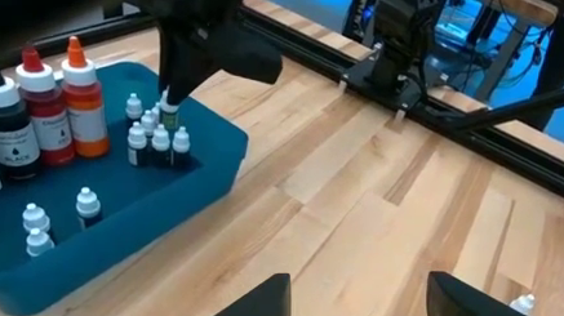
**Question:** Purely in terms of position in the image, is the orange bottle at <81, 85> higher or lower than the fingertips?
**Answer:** Higher.

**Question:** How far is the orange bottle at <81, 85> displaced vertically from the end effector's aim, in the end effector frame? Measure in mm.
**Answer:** Up 42 millimeters.

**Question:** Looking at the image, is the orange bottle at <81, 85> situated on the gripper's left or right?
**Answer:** Left.

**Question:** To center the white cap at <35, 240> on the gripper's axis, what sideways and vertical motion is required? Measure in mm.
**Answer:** Left 227 millimeters / down 65 millimeters.

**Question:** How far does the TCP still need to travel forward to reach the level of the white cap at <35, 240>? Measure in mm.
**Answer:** Approximately 189 millimeters.

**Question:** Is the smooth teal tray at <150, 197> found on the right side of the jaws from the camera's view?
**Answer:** No.

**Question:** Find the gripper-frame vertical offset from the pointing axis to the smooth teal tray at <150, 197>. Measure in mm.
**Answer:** Down 44 millimeters.

